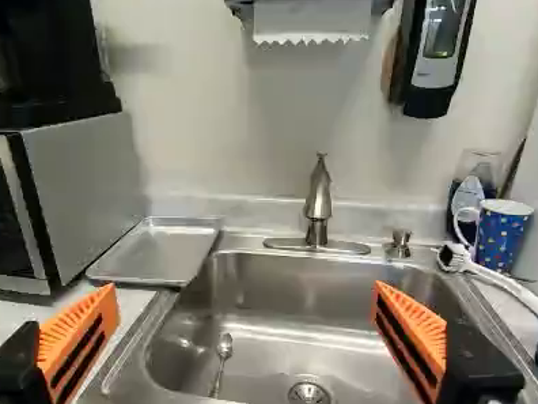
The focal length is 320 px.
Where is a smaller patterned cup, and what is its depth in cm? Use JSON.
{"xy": [501, 234], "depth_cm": 64.1}
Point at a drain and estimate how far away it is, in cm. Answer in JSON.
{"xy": [310, 395], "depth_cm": 67.7}
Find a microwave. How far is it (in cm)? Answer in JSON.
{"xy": [87, 191], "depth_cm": 66.9}
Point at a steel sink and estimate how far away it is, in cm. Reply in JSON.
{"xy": [271, 333], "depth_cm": 80.2}
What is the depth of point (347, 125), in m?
0.79
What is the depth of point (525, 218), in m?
0.62
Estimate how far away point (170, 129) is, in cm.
86.7
